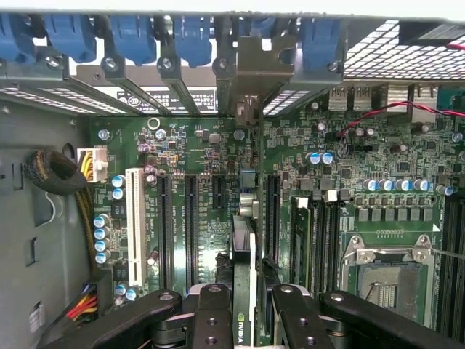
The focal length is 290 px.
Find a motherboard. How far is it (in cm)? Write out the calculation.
Location: (343, 210)
Edges: (94, 195), (444, 220)
Size in pixels = √((444 − 94)² + (220 − 195)²) = 351 px
True size ≈ 27.4 cm
Distance = focal length × true size ÷ size in pixels = 290 × 27.4 ÷ 351 = 22.6 cm
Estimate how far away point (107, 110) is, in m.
0.183
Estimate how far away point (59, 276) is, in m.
0.183
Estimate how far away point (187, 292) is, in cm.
22.2
